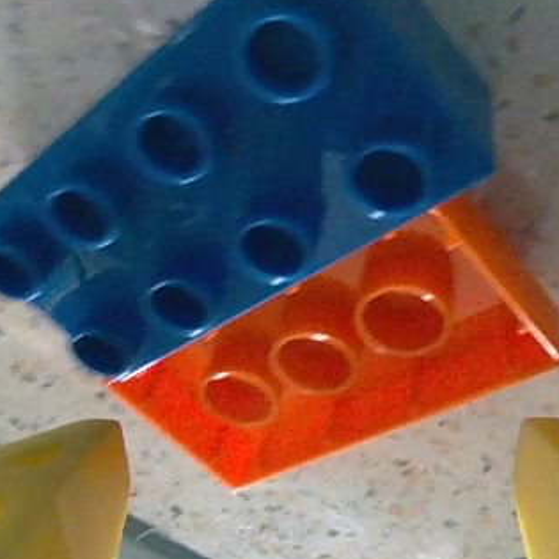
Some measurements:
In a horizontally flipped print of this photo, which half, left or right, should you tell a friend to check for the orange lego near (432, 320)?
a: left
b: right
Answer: a
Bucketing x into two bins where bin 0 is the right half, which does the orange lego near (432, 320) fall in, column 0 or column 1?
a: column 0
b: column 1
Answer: a
